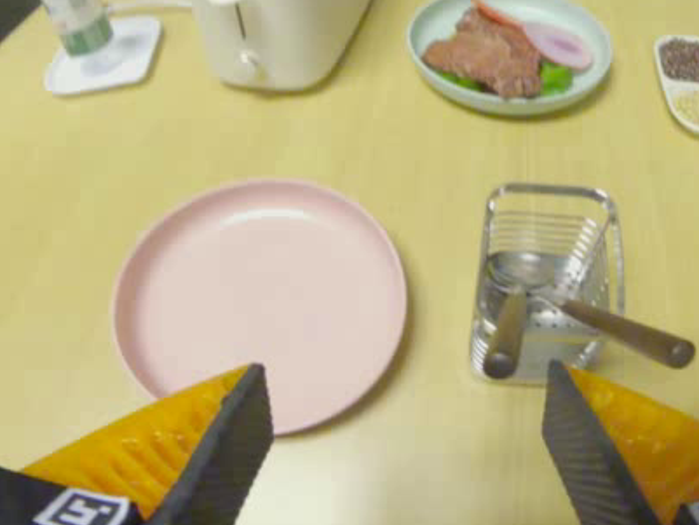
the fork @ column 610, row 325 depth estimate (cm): 22.8
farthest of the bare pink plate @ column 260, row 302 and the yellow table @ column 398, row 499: bare pink plate
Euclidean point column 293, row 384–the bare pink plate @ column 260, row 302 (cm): 7.5
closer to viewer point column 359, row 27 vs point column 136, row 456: point column 136, row 456
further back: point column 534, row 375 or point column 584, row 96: point column 584, row 96
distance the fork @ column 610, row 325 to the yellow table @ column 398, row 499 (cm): 18.3
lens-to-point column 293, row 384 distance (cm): 37.0
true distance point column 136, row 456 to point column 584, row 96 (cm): 51.6
